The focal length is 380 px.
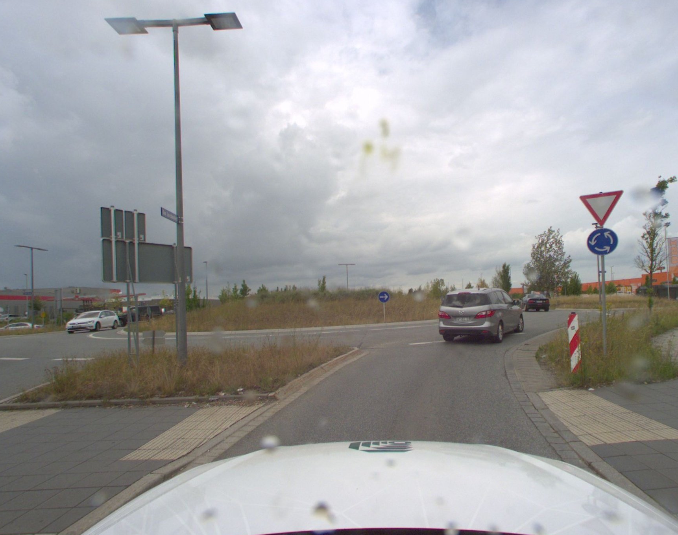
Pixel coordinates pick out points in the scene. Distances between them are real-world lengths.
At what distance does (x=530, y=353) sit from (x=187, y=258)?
8.51 meters

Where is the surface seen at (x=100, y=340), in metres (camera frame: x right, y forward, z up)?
(-10.95, 18.66, -3.43)

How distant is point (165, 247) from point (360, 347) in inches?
217

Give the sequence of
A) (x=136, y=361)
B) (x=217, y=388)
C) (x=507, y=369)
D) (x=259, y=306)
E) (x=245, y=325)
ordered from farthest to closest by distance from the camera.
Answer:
(x=259, y=306)
(x=245, y=325)
(x=136, y=361)
(x=507, y=369)
(x=217, y=388)

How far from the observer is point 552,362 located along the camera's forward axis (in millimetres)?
7419

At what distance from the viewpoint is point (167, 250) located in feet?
30.7

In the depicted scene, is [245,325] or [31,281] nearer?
[245,325]

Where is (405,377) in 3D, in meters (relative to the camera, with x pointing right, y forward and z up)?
(1.25, 6.90, -2.03)

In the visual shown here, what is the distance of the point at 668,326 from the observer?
11061 millimetres

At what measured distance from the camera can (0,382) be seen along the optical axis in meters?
8.73

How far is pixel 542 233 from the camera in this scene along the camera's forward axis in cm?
5278

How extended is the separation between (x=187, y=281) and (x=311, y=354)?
348 centimetres

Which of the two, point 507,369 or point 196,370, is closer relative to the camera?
point 196,370

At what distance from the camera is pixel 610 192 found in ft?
25.8

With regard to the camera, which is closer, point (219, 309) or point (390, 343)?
point (390, 343)

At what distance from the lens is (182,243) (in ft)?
25.7

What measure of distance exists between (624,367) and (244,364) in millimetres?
6900

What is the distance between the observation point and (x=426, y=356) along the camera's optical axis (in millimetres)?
8776

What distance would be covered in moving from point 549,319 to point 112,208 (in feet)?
58.1

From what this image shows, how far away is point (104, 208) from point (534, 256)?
184 feet

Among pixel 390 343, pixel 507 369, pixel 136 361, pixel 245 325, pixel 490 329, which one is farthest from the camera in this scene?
pixel 245 325

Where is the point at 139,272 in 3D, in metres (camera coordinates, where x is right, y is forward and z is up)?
(-4.32, 8.85, -0.15)

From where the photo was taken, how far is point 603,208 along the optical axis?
7930 mm
